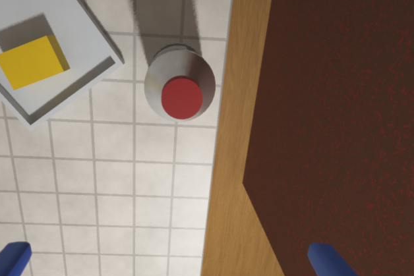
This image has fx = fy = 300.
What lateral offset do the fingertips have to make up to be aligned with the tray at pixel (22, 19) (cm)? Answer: Estimate: 15.7cm to the left.
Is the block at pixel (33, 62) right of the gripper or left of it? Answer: I'm going with left.
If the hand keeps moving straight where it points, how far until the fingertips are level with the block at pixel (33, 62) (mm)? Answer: About 242mm.
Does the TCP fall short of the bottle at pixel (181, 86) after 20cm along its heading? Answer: no
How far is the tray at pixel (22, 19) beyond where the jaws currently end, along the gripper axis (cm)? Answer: About 26.4cm, forward only.
